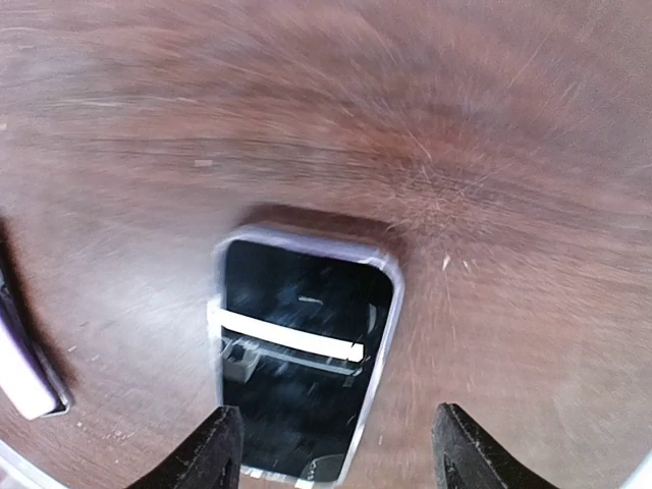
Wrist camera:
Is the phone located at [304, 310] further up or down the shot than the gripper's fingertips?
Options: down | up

up

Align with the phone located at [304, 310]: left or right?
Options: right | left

left

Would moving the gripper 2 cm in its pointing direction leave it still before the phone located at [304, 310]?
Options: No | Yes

Yes

